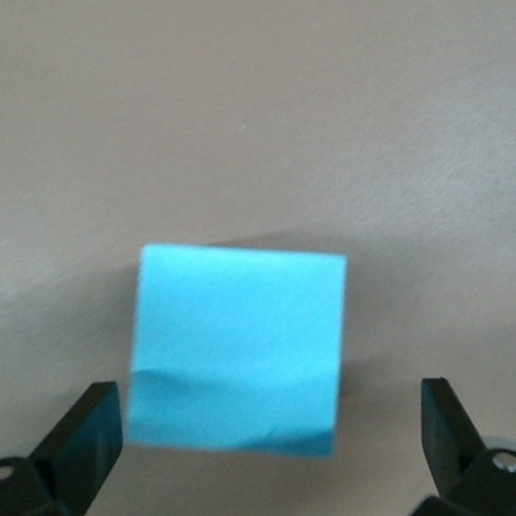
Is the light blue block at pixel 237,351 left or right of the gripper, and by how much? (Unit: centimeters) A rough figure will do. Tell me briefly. For the light blue block at pixel 237,351: 1 centimetre left.
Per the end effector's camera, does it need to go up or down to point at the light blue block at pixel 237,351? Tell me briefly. Up, toward the light blue block at pixel 237,351.
